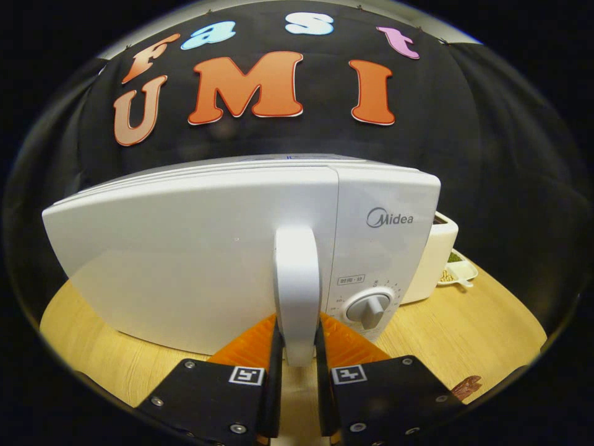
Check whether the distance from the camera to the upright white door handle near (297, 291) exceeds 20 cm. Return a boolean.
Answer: False
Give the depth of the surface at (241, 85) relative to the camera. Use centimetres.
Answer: 45.6
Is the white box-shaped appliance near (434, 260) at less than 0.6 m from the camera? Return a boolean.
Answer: True
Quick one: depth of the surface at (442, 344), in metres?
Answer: 0.183
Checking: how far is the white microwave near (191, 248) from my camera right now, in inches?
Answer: 4.3
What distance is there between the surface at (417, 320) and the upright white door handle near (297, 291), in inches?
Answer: 10.9
